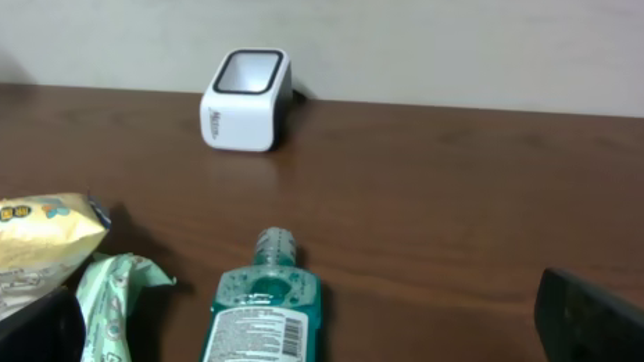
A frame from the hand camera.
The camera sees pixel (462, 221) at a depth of 39cm.
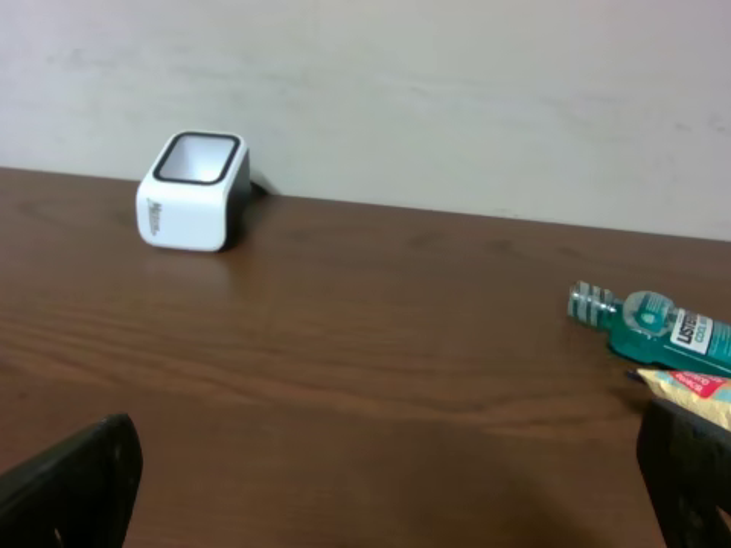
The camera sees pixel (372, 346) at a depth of 38cm.
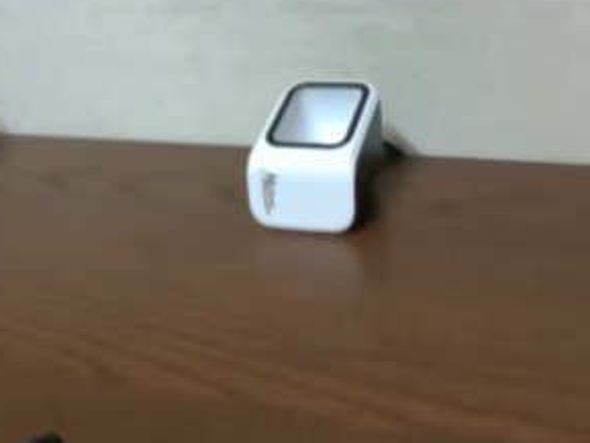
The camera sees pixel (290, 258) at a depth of 49cm.
